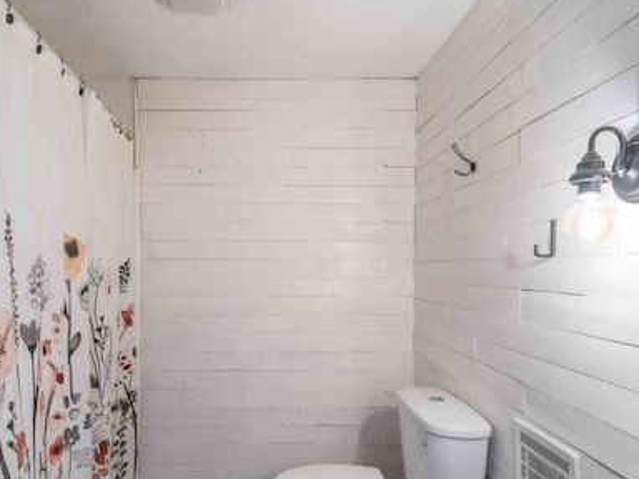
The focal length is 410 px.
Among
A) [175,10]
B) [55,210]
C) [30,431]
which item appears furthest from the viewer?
[175,10]

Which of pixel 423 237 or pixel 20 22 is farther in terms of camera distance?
pixel 423 237

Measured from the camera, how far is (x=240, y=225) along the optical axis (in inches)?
81.8

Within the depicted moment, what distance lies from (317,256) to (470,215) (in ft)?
2.54

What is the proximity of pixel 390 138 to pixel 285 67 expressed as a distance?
2.08ft

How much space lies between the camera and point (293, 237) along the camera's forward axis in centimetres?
210

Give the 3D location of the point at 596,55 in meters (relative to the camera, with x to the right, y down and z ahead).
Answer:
(0.62, -0.42, 1.07)

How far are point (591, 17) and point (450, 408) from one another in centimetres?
122

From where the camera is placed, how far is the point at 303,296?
209 centimetres

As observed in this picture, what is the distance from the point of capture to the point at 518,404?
127 cm

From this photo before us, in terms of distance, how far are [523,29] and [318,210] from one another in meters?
1.10

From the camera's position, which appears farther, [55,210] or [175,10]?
[175,10]

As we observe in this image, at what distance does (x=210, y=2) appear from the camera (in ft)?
4.78

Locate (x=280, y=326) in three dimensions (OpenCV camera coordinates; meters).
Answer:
(-0.22, 0.46, 2.07)

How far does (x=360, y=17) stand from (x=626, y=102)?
1008mm

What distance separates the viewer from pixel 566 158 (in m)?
1.15

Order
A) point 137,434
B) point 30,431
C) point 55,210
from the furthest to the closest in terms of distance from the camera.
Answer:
point 137,434, point 55,210, point 30,431

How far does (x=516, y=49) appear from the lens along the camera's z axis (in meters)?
1.38

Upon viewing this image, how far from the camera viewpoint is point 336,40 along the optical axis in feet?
5.94

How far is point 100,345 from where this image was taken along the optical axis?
55.3 inches

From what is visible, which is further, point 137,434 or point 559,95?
point 137,434

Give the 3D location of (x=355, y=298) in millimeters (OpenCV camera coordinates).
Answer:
(163, 311, 2119)

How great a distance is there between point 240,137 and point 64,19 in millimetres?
878
